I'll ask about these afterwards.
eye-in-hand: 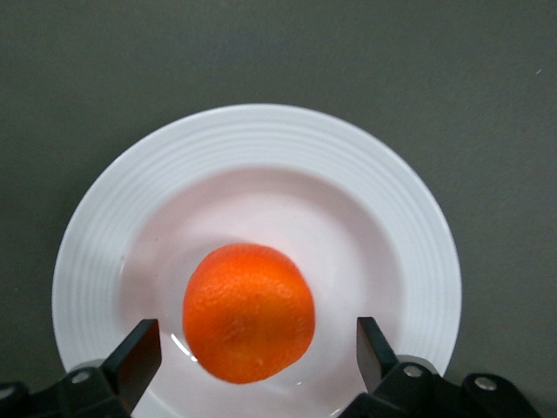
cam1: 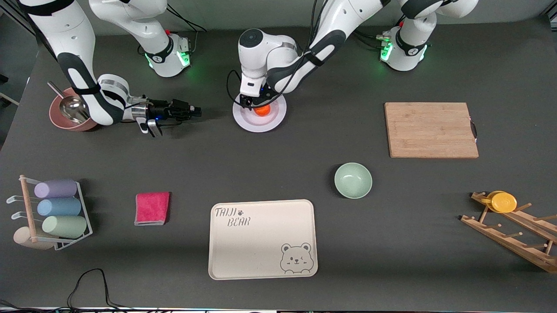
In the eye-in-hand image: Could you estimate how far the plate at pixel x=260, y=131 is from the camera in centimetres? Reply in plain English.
It's roughly 17.0 cm from the lens.

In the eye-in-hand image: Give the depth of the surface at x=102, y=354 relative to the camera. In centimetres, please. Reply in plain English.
The depth is 17.6 cm.

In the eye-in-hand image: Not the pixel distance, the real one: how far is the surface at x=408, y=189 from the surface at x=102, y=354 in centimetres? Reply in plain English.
18.4 cm or so.

